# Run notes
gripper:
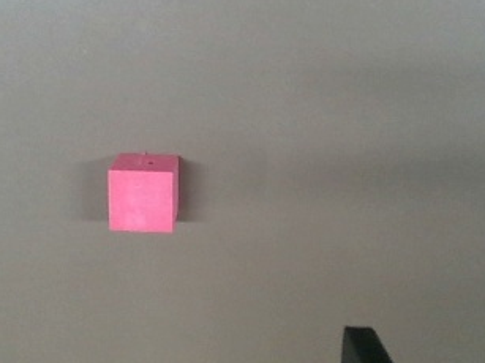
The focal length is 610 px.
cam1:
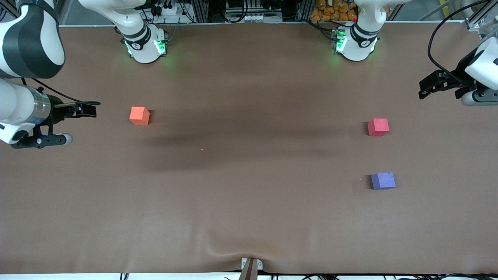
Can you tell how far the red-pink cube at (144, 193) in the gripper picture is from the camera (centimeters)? about 56.5 cm
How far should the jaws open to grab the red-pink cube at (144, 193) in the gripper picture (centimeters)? about 6.6 cm
